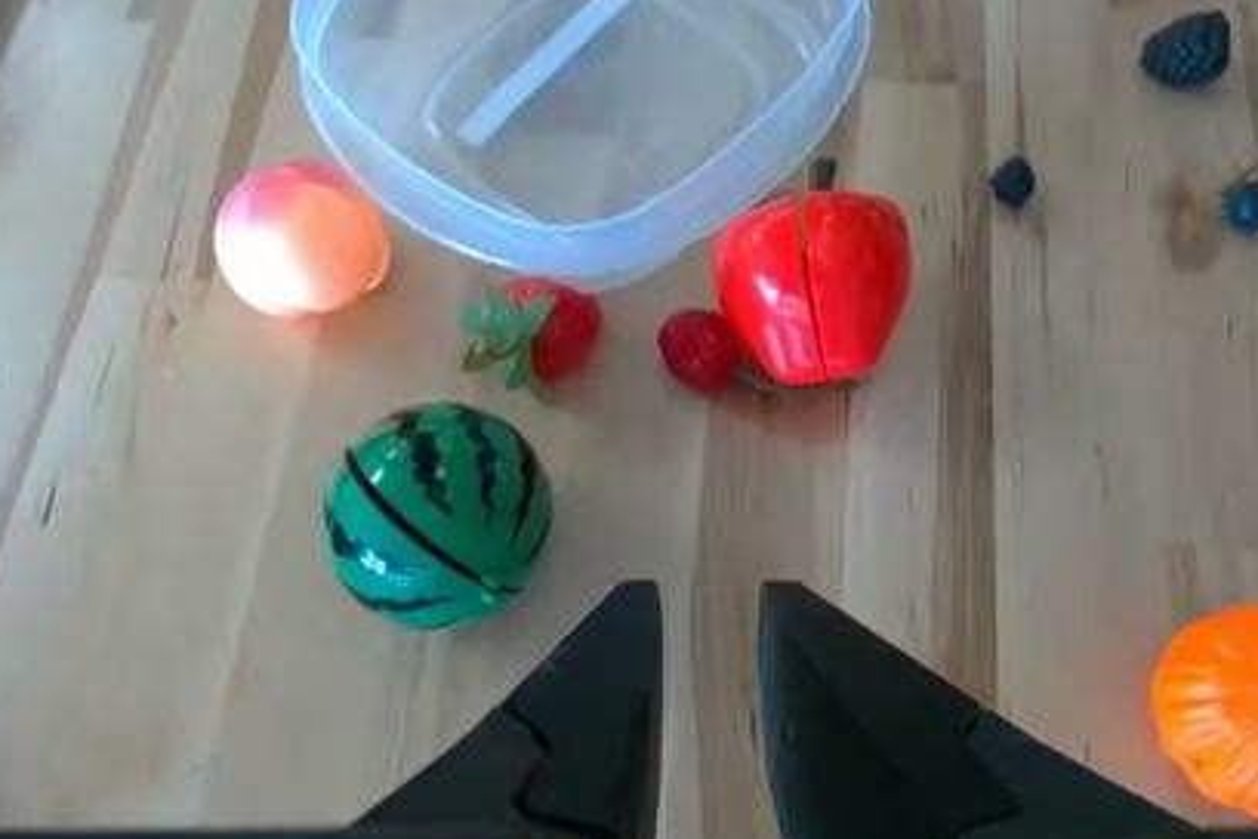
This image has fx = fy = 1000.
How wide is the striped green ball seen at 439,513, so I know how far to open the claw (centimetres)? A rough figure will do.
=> 6 cm wide.
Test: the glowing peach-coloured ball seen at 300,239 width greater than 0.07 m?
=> No
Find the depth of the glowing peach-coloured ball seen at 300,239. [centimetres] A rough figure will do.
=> Roughly 31 cm.
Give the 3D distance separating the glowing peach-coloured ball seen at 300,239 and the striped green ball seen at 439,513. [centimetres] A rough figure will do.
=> The distance is about 11 cm.
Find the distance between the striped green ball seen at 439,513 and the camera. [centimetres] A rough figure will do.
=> About 25 cm.
